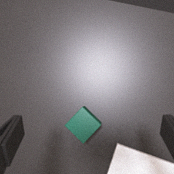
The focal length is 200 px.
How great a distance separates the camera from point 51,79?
0.28 metres

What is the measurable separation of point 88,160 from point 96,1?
0.721 ft

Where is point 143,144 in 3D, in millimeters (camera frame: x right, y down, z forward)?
(74, 76, 263)

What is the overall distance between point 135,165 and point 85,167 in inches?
2.59

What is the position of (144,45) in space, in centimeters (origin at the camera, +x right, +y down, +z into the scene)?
(7.9, -5.6, 27.2)

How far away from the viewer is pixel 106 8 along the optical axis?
0.28 meters

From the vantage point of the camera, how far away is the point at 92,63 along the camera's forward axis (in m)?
0.28

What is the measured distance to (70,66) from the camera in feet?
0.91

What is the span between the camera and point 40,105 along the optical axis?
27.8cm

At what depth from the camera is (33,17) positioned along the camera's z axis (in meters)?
0.29

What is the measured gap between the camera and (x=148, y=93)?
0.876 ft

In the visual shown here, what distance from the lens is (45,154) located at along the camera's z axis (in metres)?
0.27

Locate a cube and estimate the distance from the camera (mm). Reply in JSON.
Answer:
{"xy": [83, 124], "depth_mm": 240}
